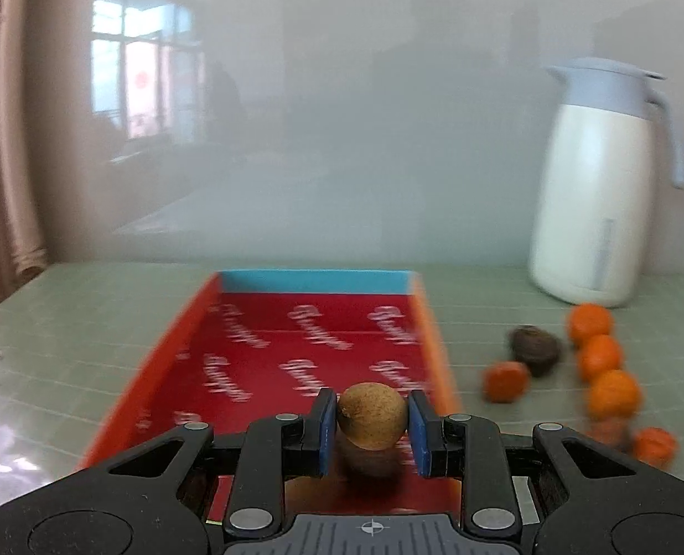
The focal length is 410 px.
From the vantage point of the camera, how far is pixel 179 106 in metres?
0.49

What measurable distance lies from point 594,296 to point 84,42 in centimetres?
75.6

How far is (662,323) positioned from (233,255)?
1.772 ft

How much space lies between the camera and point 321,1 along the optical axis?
0.42m

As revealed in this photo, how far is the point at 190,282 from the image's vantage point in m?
0.46

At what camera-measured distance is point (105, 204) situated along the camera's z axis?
21.69 inches

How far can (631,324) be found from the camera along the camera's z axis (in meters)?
0.35

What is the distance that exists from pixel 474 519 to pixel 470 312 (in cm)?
34.7

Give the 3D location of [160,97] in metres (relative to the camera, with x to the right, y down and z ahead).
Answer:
(-0.249, -0.246, 0.485)

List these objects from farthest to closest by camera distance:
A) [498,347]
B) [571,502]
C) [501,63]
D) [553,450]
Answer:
[501,63] > [498,347] > [553,450] > [571,502]

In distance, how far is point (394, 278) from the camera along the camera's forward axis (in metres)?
0.33

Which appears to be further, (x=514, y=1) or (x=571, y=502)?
(x=514, y=1)

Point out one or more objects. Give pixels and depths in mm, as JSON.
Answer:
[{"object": "red-lined box", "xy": [274, 344], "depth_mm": 337}, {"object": "small tan-brown round fruit", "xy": [372, 415], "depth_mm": 127}, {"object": "dark brown chestnut-like fruit", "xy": [535, 348], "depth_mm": 284}]

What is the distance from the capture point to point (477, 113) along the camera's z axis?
450mm

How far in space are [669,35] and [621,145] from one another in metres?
0.27

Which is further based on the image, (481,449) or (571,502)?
(481,449)

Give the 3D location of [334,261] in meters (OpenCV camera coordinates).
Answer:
(-0.010, -0.021, 0.541)

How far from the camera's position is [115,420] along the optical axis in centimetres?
17.3
